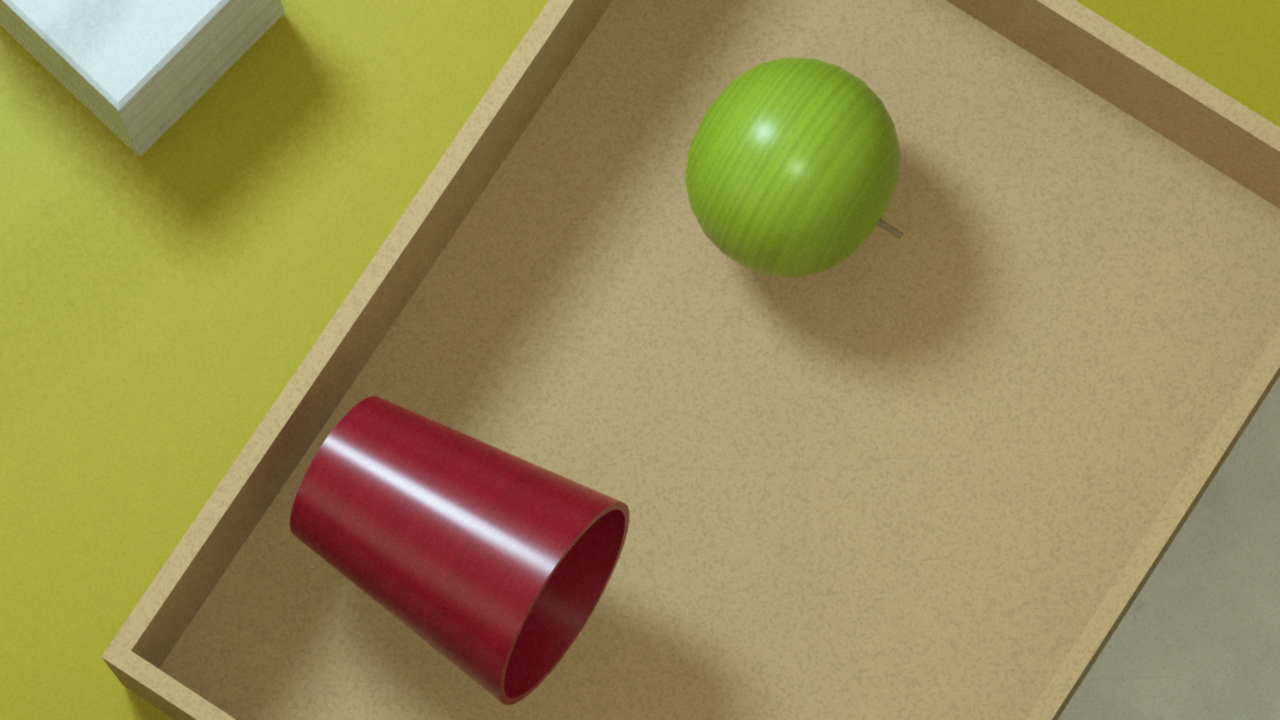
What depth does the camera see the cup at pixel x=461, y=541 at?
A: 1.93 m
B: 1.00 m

A

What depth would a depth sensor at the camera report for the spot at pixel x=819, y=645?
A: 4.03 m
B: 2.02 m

B

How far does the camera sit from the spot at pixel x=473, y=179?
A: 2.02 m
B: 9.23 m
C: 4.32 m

A

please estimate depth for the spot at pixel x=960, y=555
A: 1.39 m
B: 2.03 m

B

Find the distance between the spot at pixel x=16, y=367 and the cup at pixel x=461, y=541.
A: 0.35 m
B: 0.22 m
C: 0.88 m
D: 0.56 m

B

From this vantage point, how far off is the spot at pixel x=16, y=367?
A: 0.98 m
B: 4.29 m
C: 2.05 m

C

